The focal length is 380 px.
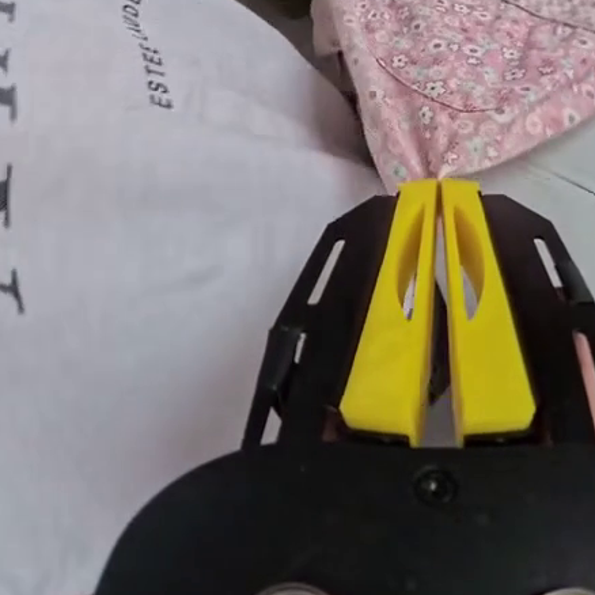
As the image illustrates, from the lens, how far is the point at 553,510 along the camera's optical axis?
0.138ft

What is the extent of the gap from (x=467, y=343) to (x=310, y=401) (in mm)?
31

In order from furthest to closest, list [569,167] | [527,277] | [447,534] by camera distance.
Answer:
[569,167]
[527,277]
[447,534]

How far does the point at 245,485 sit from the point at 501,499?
3.7cm

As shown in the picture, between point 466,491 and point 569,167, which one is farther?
point 569,167

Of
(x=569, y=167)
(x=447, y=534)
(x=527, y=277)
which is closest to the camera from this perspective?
(x=447, y=534)

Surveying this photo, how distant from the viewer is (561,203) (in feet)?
0.634

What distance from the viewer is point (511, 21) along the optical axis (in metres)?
0.184

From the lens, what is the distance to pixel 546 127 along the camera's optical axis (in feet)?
0.599

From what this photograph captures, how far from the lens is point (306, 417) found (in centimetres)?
7.0

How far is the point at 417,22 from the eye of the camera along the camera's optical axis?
0.740ft

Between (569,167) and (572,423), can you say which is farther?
(569,167)

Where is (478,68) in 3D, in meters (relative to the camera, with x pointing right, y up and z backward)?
(0.116, 0.152, -0.203)

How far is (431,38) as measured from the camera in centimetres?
21.9

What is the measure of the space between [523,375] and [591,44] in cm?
24.5

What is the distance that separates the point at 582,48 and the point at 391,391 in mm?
253

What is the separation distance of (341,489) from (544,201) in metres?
0.225

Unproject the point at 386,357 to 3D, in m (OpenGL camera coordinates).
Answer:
(0.016, -0.012, -0.073)

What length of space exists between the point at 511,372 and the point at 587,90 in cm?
21.8

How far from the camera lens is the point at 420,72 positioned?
22.5cm

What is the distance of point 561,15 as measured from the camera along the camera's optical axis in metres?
0.162

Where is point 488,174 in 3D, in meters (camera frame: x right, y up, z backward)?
(0.123, 0.077, -0.217)

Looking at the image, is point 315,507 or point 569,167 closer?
point 315,507
